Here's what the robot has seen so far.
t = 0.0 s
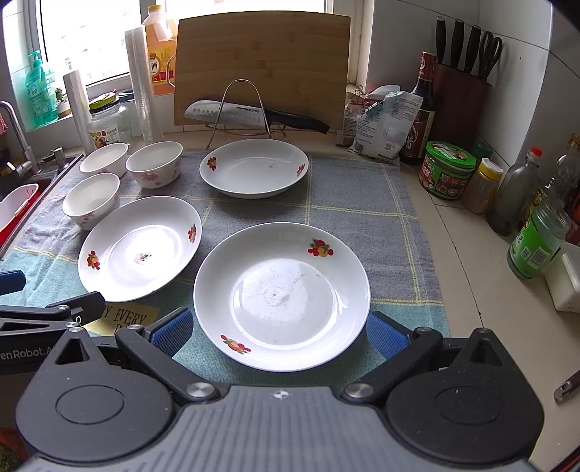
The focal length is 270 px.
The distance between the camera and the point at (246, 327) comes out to 26.2 cm.
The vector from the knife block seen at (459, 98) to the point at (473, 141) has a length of 10.6 cm.
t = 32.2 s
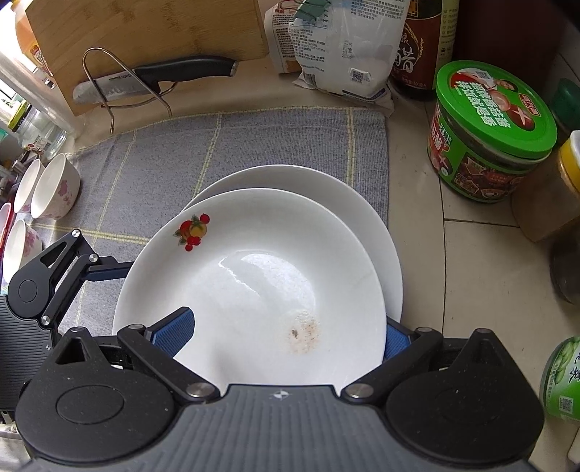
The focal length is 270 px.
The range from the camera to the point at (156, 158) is 28.6 cm.
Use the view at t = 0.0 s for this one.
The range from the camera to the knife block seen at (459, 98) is 38.0 cm.
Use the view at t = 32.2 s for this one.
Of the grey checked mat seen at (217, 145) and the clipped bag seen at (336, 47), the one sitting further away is the grey checked mat.
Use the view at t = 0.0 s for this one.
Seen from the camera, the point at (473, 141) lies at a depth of 43.6 cm.
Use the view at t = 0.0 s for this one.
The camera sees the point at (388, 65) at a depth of 44.7 cm.
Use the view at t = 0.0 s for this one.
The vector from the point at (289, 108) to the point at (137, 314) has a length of 43.8 cm.
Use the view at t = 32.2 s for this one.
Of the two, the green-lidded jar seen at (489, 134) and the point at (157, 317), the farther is the point at (157, 317).
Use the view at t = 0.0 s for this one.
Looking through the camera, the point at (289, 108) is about 47.0 cm away.
